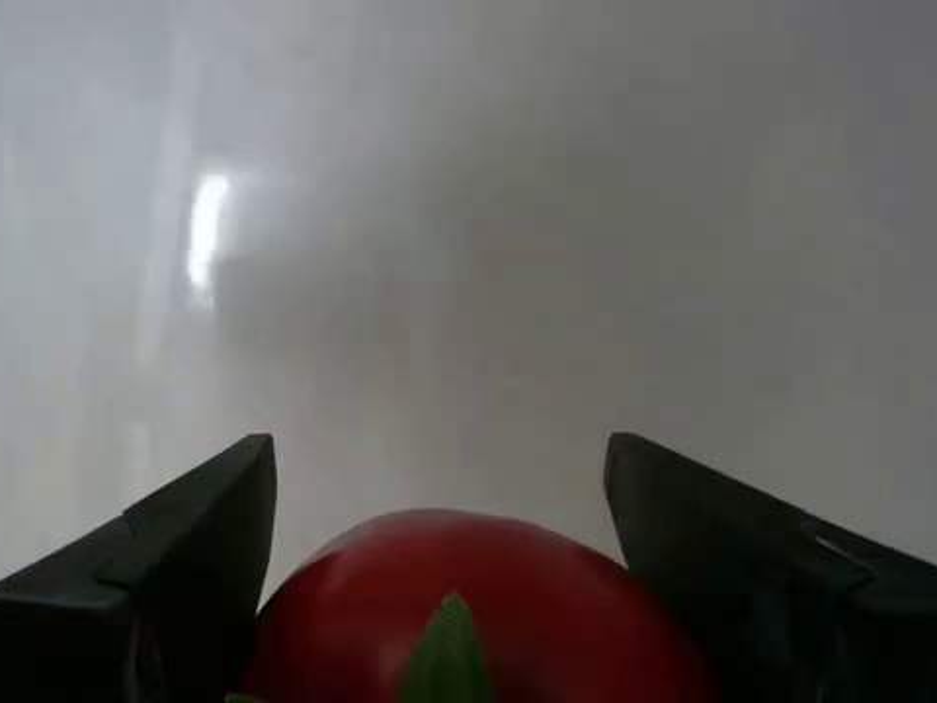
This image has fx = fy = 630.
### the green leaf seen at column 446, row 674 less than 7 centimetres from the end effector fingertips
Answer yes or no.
Yes

